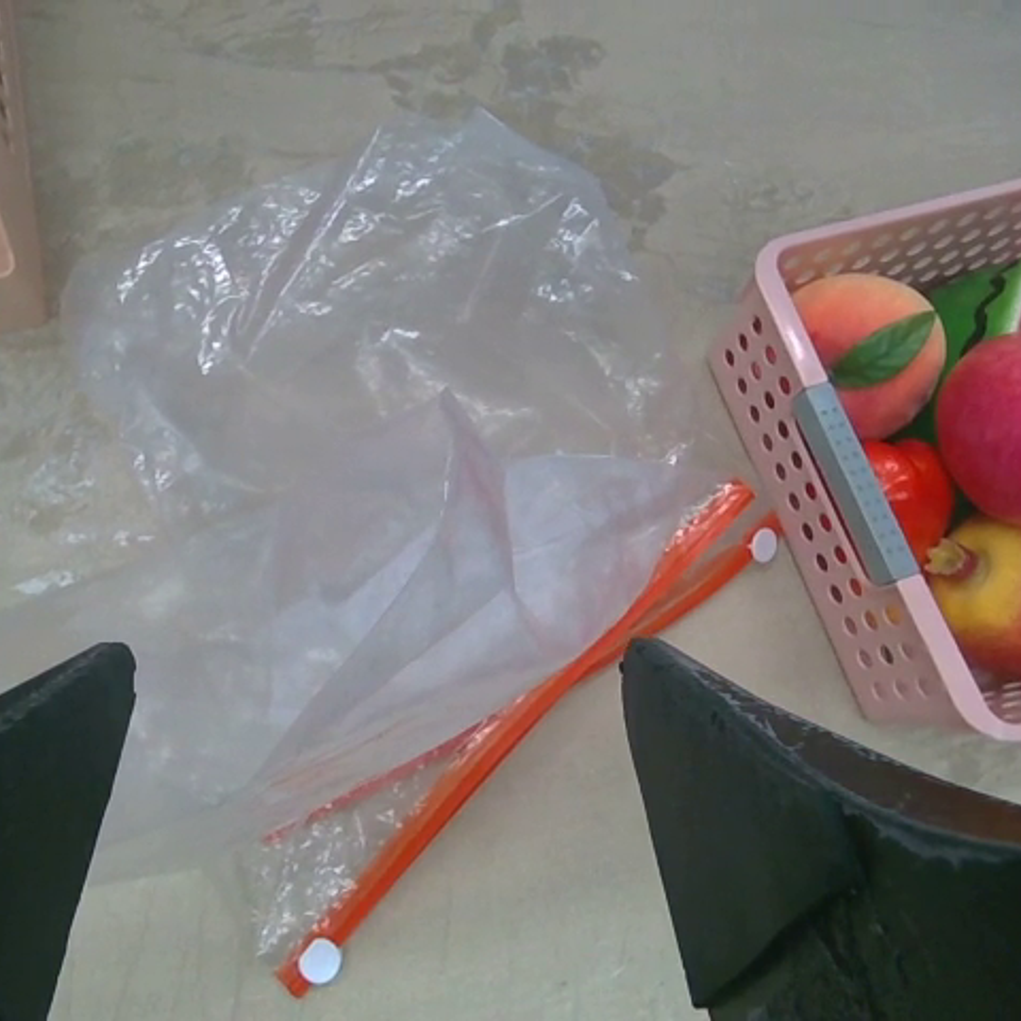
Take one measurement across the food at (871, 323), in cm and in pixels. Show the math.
Real size ~ 6.5 cm
Opposite edges: (848, 274), (915, 414)
Size in the image = sqrt((915 - 848)**2 + (414 - 274)**2) = 155 px
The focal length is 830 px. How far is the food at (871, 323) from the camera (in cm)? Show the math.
Depth = focal length * real size / size in the image = 830 * 6.5 / 155 = 34.8 cm
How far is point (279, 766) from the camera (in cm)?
34.0
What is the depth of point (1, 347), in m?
0.383
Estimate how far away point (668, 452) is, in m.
0.392
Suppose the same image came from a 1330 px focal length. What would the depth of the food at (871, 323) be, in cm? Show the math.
Depth = focal length * real size / size in the image = 1330 * 6.5 / 155 = 55.8 cm
